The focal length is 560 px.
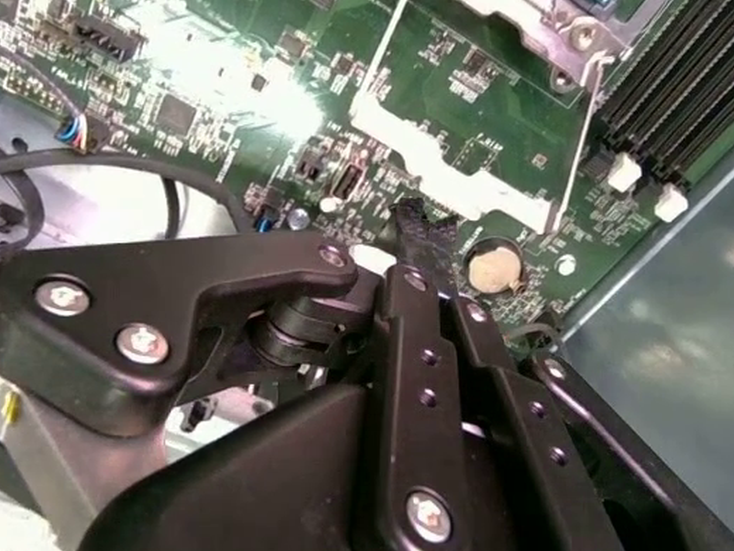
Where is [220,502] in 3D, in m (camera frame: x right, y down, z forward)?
(-0.016, 0.024, 0.060)

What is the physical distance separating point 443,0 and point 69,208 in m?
0.16

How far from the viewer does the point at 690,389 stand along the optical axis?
16.0cm

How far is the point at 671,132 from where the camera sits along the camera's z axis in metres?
0.18

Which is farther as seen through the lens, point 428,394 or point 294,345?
point 294,345

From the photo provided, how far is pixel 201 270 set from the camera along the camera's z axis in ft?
0.30

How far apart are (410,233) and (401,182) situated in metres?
0.05

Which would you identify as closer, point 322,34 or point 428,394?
point 428,394

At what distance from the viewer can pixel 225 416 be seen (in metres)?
0.14

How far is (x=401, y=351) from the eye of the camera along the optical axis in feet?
0.30

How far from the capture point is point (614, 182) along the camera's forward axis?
0.567ft

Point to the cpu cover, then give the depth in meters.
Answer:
(460,175), 0.138 meters

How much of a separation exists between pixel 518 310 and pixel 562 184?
0.06 metres

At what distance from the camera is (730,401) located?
148mm

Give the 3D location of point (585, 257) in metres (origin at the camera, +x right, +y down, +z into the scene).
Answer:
(0.081, -0.007, 0.209)

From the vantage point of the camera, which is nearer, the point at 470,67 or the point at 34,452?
the point at 34,452

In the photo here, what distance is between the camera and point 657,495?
93mm
